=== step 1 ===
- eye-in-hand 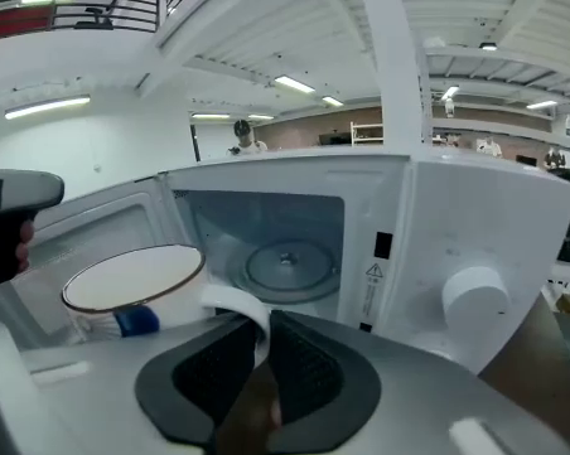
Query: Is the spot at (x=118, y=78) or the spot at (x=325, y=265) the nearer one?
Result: The spot at (x=325, y=265).
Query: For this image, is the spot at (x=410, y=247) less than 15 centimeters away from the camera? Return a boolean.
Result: True
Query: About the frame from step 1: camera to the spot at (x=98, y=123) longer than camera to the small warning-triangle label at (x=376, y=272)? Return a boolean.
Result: True
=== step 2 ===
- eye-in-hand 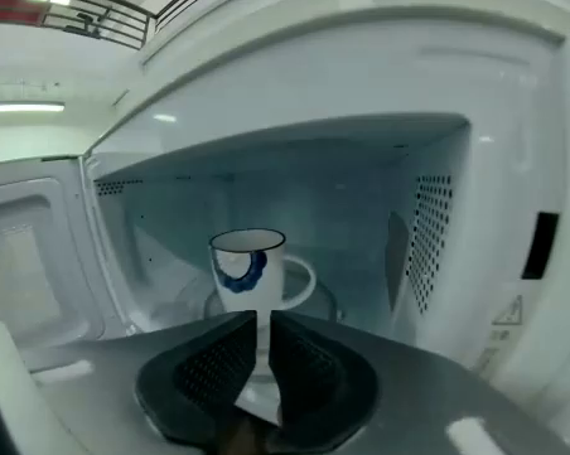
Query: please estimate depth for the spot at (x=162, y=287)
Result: 22.9 centimeters, roughly.
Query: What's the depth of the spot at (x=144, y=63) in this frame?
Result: I'd say 145.0 centimeters.
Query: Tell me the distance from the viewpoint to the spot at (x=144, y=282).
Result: 20.7 centimeters.
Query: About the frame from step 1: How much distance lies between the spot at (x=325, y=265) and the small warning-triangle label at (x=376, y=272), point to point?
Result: The distance is about 19.8 centimeters.
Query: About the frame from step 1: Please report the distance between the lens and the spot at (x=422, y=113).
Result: Around 79.5 centimeters.
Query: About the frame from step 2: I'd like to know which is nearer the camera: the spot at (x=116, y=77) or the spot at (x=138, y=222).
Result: It's the spot at (x=138, y=222).
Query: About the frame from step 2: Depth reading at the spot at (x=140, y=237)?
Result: Its depth is about 20.3 centimeters.
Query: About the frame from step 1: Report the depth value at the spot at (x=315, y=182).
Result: 14.3 centimeters from the camera.
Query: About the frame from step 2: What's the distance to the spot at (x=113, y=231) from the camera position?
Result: Around 16.6 centimeters.
